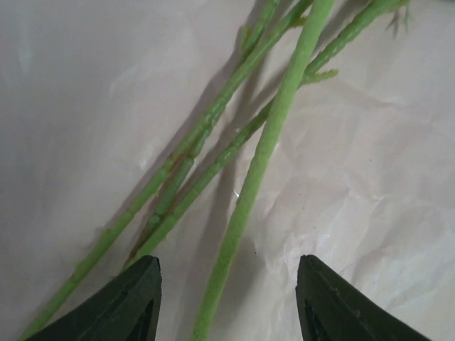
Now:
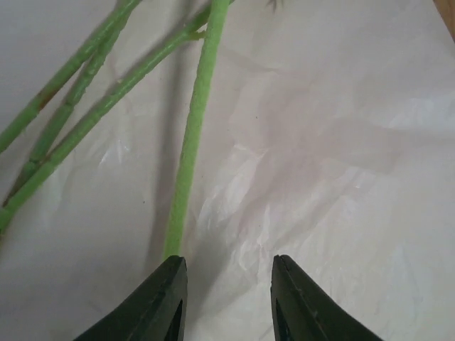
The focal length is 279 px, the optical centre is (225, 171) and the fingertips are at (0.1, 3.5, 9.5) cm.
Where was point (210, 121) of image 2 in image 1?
[323, 167]
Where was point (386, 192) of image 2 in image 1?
out of view
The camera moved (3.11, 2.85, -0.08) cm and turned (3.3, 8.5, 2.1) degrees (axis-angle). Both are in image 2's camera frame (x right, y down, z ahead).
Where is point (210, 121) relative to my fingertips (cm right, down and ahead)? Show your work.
Match in image 1: (323, 167)
Lens distortion: small
Without the rotation = (323, 167) rotated by (-3.3, -8.5, -2.1) degrees = (279, 180)
Disparity in x = 279 - 210 = 69 px
Pixels from centre = 279 - 225 = 54 px
Depth = (focal length × move right - pixels from centre × move ahead) / disparity = (279 × 3.11 - 54 × (-0.08)) / 69 = (867.69 - (-4.32)) / 69 = 872.01 / 69 = 12.6 cm
Right of the camera = (x - centre x) × depth / focal length = (210 - 225) × 12.6 / 279 = -0.7 cm
Down from the camera = (y - centre y) × depth / focal length = (121 - 171) × 12.6 / 279 = -2.3 cm
From the fingertips = (right, down, depth) - fingertips = (-0.7, -2.3, 12.6) - (0.1, 3.5, 9.5) = (-0.8, -5.8, 3.1) cm
Between the fingers? no
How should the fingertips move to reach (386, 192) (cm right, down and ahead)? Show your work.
Match in image 1: out of view, so can't triangulate
Depth ≈ 14.4 cm
Right of the camera = (x - centre x) × depth / focal length = (386 - 225) × 14.4 / 279 = 8.3 cm
Down from the camera = (y - centre y) × depth / focal length = (192 - 171) × 14.4 / 279 = 1.1 cm
From the fingertips = (right, down, depth) - fingertips = (8.3, 1.1, 14.4) - (0.1, 3.5, 9.5) = (8.2, -2.4, 4.9) cm
Between the fingers? no
